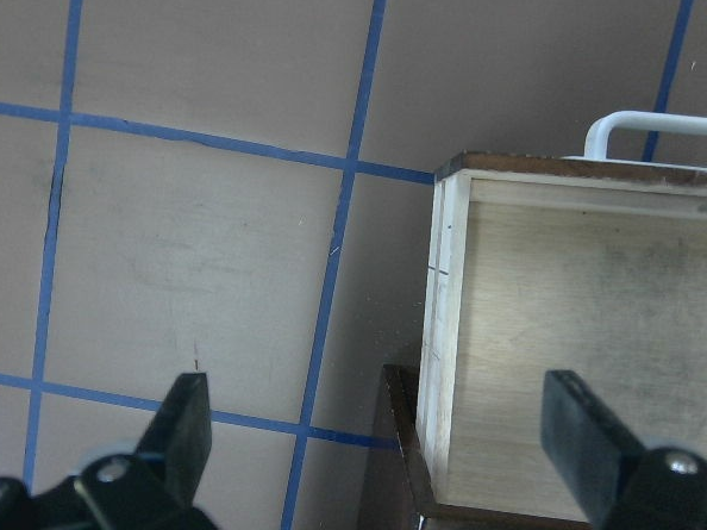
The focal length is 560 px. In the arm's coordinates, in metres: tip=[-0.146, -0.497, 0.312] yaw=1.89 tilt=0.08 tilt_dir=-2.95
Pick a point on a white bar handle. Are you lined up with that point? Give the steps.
White bar handle: pixel (624, 119)
Going straight down, the gripper lands at: (354, 241)
Error right in the picture ≈ 0.174 m
Error up in the picture ≈ 0.089 m
Picture right, in the arm's axes = (cos(yaw), sin(yaw)) = (cos(1.89), sin(1.89)) = (-0.314, 0.949)
Picture up, in the arm's axes = (-sin(yaw), cos(yaw)) = (-0.949, -0.314)
Move = error right × picture right + error up × picture up = 0.174 × (-0.314, 0.949) + 0.089 × (-0.949, -0.314) = (-0.139, 0.137) m
New position = tip + move = (-0.146, -0.497) + (-0.139, 0.137) = (-0.285, -0.360) m
Distance to move = √((-0.139)² + 0.137²) = 0.195 m
Lined up (within 0.02 m)? 0.195 ≥ 0.02, so no
